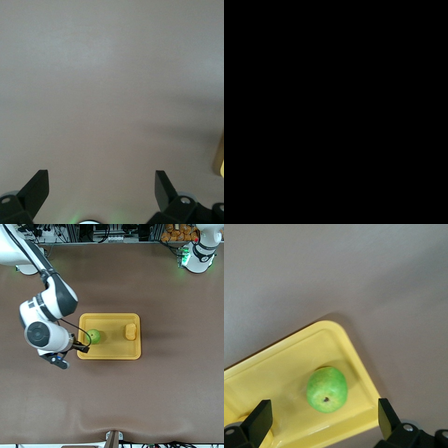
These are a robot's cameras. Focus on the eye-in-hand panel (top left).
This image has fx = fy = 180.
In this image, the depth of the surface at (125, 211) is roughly 25in.
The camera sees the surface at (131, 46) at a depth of 21in.
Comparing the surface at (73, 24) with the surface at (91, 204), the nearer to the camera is the surface at (73, 24).
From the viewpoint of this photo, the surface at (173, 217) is 3in away.
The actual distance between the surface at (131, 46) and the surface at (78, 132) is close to 13in.
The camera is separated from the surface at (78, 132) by 24in.
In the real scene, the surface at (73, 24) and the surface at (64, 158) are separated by 17in, point to point.
